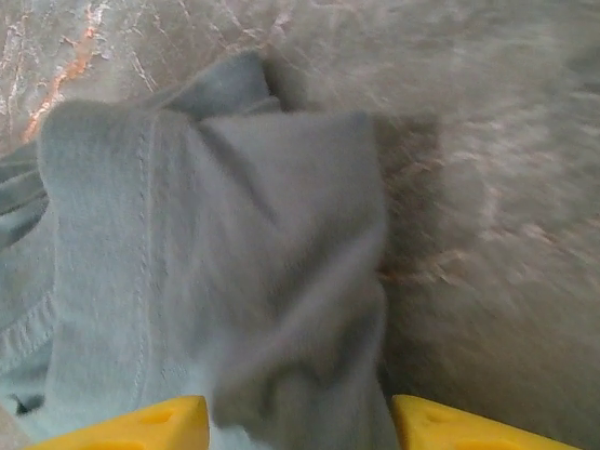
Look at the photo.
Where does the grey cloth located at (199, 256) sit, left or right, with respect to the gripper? Left.
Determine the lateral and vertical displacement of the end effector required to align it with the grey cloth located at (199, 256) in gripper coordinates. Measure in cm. 2.1 centimetres to the left and 3.2 centimetres up.
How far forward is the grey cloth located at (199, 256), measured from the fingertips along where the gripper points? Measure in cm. 1.3 centimetres.
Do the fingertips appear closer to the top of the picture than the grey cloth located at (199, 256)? No.
